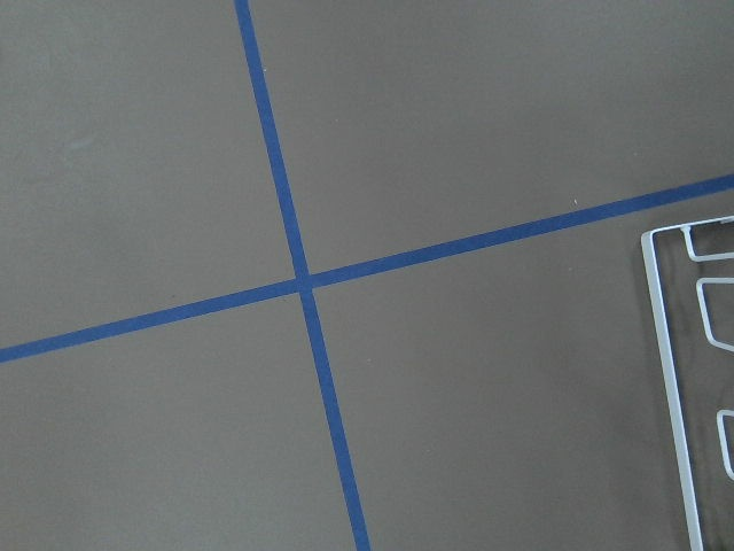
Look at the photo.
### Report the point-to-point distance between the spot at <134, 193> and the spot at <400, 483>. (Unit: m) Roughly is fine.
0.29

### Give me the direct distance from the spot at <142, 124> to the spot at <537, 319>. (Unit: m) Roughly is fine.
0.33

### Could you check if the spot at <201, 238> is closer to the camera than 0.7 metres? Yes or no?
Yes

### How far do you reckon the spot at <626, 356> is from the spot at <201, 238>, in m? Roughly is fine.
0.32

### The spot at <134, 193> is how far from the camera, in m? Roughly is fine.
0.40

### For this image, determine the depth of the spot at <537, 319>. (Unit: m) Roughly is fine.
0.38

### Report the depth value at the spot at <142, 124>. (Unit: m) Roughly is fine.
0.40

